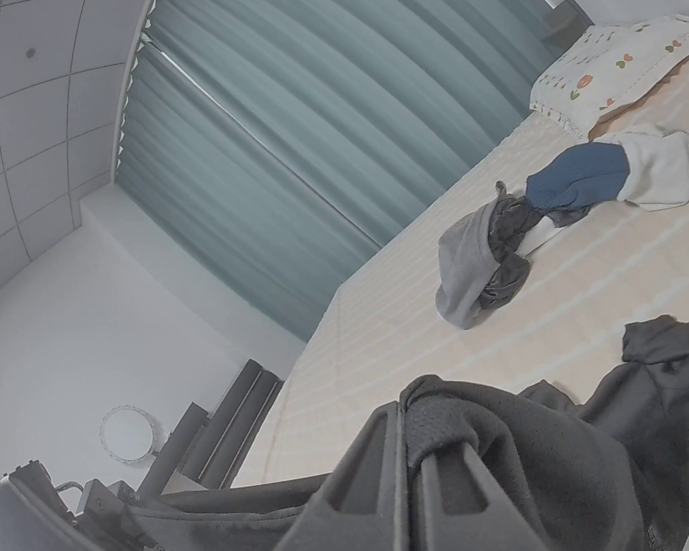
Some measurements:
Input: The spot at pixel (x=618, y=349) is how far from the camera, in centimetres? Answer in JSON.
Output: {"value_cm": 21.7}
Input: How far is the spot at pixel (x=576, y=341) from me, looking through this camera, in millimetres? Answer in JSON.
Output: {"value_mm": 275}
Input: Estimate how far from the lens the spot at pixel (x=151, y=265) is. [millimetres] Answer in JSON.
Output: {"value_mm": 2627}
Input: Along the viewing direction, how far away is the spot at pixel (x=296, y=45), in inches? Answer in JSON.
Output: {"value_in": 53.6}
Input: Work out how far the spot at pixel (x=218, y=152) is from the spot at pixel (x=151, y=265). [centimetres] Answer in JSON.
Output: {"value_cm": 139.6}
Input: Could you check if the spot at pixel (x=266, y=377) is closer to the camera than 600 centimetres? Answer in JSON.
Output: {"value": true}
